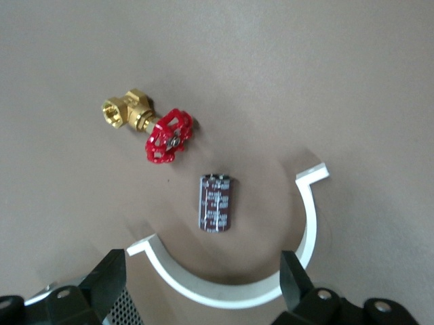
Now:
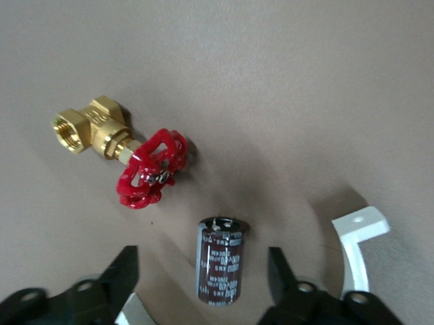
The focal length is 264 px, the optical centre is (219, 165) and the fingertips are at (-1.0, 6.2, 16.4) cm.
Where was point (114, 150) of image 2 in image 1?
[142, 125]
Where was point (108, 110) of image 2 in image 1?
[138, 98]
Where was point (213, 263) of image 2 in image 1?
[210, 201]
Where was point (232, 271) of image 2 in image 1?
[223, 208]
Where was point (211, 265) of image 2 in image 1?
[208, 203]
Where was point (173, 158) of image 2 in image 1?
[182, 129]
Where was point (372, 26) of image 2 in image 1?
[319, 35]
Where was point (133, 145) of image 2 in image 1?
[155, 120]
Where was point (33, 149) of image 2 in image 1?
[86, 127]
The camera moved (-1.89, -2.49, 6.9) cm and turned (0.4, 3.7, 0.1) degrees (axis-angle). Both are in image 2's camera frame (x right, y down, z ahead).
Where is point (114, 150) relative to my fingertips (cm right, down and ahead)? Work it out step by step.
Match in image 1: (142, 125)
Lens distortion: small
Corrected for the turn = (142, 125) rotated by (-0.4, -3.7, -0.1) degrees = (123, 126)
Shift in y = 126 − 150 = -24 px
Pixels from centre = 126 − 165 = -39 px
Depth = (focal length × move down − pixels from centre × move ahead) / shift = (264 × (-2.49) − (-39) × 6.9) / (-24) = (-657.36 − (-269.1)) / (-24) = -388.26 / (-24) = 16.2 cm
Right of the camera = (x − centre x) × depth / focal length = (114 − 219) × 16.2 / 264 = -6.4 cm
Down from the camera = (y − centre y) × depth / focal length = (150 − 165) × 16.2 / 264 = -0.9 cm
From the fingertips = (right, down, depth) − fingertips = (-6.4, -0.9, 16.2) − (-1.0, 6.2, 16.4) = (-5.4, -7.1, -0.2) cm
Between the fingers? no
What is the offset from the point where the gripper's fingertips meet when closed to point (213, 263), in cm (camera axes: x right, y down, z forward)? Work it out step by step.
Match in image 1: (210, 201)
Lens distortion: small
Corrected for the turn = (210, 201) rotated by (-0.4, -3.7, -0.1) degrees = (193, 203)
Shift in y = 203 − 263 = -60 px
Pixels from centre = 203 − 165 = 38 px
Depth = (focal length × move down − pixels from centre × move ahead) / shift = (264 × (-2.49) − 38 × 6.9) / (-60) = (-657.36 − 262.2) / (-60) = -919.56 / (-60) = 15.3 cm
Right of the camera = (x − centre x) × depth / focal length = (213 − 219) × 15.3 / 264 = -0.3 cm
Down from the camera = (y − centre y) × depth / focal length = (263 − 165) × 15.3 / 264 = 5.7 cm
From the fingertips = (right, down, depth) − fingertips = (-0.3, 5.7, 15.3) − (-1.0, 6.2, 16.4) = (0.7, -0.5, -1.1) cm
Between the fingers? yes
